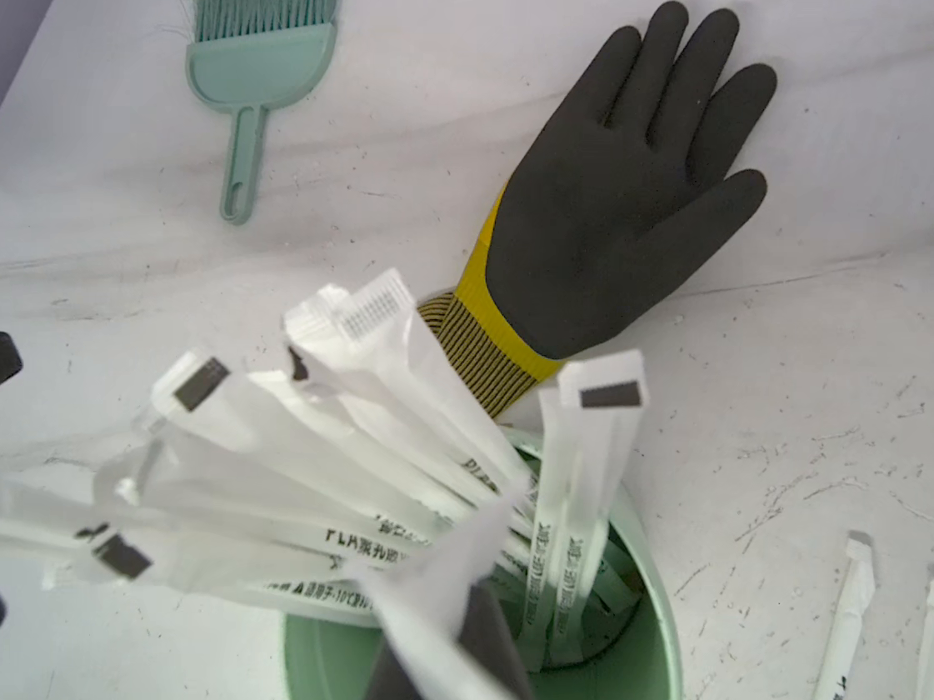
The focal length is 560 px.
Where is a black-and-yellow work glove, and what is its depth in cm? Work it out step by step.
Position in the image: (619, 206)
Opposite edges: (537, 138), (682, 283)
Apparent span = √((682 - 537)² + (283 - 138)²) = 205 px
Physical span ≈ 10.7 cm
Distance from the camera = focal length · physical span / apparent span = 560 · 10.7 / 205 = 29.2 cm
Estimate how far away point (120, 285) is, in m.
0.402
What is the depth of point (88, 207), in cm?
42.7
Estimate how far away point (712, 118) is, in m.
0.292
